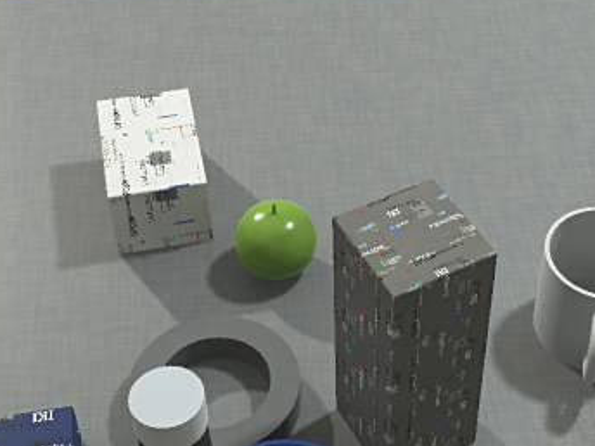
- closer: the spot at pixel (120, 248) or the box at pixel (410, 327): The box at pixel (410, 327)
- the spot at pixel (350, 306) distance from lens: 746 millimetres
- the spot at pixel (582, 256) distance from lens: 903 millimetres
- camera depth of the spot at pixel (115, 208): 925 millimetres
